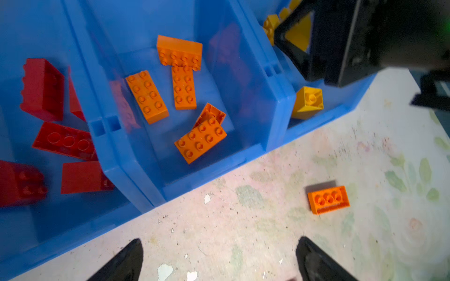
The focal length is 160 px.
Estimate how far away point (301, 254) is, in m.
0.09
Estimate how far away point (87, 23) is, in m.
0.13
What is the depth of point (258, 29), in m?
0.16
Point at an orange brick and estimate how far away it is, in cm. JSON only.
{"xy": [141, 84], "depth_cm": 22.1}
